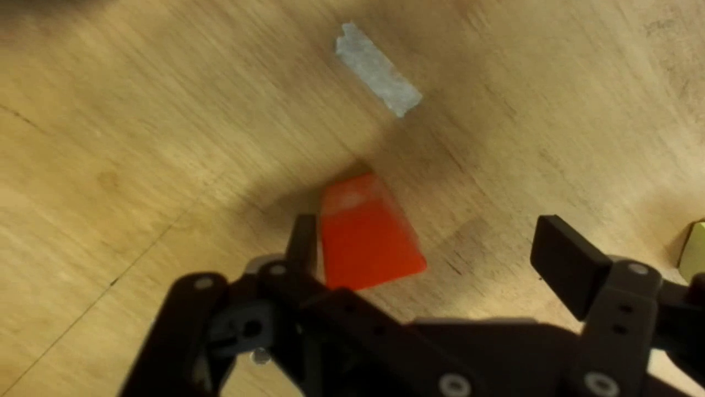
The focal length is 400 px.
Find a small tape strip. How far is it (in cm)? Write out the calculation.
Position in the image: (379, 69)
Edge pixels: (341, 35), (411, 108)
Apparent size = sqrt((411 - 341)**2 + (108 - 35)**2) = 101 px
True size ~ 4.1 cm
Depth = focal length * true size / apparent size = 400 * 4.1 / 101 = 16.2 cm
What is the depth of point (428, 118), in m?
0.172
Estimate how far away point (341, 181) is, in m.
0.181
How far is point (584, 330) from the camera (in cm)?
8.3
